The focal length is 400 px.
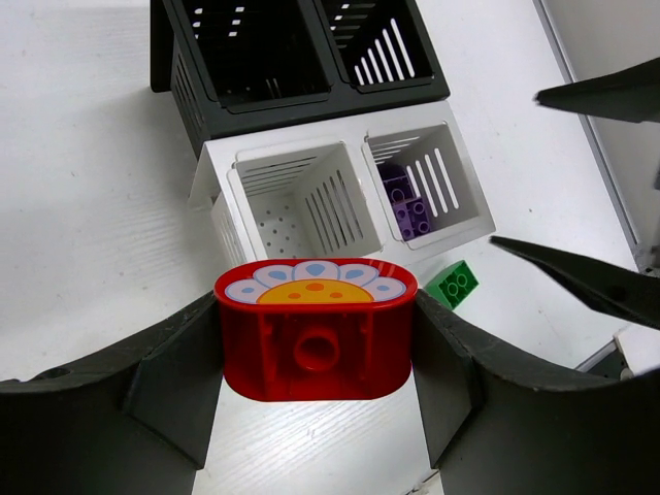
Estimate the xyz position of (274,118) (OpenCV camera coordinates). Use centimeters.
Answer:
(-3.5, -8.2, 24.4)

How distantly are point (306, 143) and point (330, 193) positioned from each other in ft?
0.178

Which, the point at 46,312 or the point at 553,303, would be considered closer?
the point at 46,312

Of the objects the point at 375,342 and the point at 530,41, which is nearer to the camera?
the point at 375,342

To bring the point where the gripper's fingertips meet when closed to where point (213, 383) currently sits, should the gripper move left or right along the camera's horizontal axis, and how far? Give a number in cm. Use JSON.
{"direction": "left", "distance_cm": 3.1}

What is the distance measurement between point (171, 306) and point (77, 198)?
0.109 meters

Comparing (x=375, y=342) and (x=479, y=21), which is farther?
(x=479, y=21)

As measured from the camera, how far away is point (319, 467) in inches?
13.76

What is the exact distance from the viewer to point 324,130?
257 millimetres

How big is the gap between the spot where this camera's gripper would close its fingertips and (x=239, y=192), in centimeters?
10.4

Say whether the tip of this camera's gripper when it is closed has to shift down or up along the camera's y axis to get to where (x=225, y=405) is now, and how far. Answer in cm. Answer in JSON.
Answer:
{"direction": "down", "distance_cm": 10.8}

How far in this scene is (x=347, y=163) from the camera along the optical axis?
26.5 cm

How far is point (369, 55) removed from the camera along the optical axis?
14.07 inches

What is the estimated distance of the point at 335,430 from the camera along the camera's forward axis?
0.361 metres

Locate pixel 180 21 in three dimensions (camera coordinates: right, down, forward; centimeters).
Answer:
(-8.7, -13.3, 22.9)

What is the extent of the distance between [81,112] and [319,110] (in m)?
0.202

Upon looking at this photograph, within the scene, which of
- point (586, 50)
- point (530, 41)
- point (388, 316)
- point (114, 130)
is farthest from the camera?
point (586, 50)

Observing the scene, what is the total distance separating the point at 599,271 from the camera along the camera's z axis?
198 mm

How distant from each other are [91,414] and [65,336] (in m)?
0.277

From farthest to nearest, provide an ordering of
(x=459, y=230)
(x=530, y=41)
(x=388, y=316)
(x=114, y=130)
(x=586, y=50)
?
(x=586, y=50), (x=530, y=41), (x=114, y=130), (x=459, y=230), (x=388, y=316)

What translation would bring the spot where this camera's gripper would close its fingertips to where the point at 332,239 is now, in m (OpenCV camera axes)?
(0.006, -0.027, 0.168)

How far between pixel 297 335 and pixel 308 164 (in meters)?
0.192

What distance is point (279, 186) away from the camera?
1.046 feet

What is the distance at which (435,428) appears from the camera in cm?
10.5

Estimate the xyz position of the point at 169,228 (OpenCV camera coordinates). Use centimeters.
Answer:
(-13.5, -2.1, 33.2)

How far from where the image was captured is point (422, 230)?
334 millimetres

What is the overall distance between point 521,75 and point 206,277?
1.640ft
